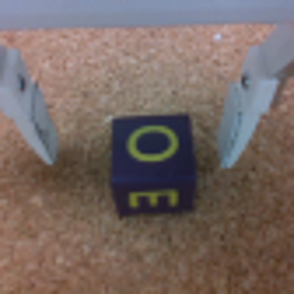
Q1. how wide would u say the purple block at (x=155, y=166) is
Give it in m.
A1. Somewhere near 0.03 meters.

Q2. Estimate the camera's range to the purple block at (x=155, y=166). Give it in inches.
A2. The purple block at (x=155, y=166) sits about 6 inches away.

